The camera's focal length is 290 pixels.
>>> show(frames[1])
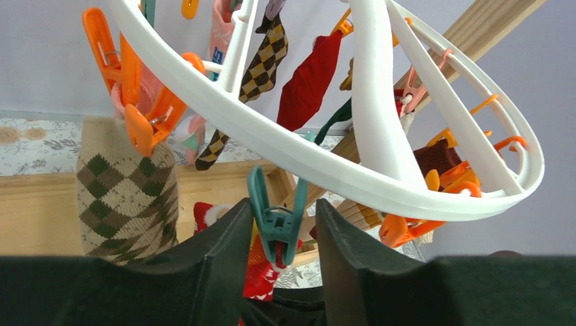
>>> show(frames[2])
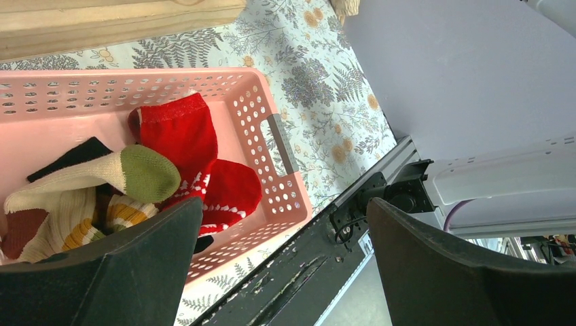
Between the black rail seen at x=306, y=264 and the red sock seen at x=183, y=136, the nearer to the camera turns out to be the red sock.
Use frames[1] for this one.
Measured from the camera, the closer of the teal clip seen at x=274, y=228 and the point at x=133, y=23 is the point at x=133, y=23.
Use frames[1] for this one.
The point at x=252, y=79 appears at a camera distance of 44 centimetres.
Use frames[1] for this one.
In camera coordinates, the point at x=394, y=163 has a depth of 13 centimetres.
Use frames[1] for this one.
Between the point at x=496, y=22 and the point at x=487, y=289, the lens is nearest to the point at x=487, y=289.
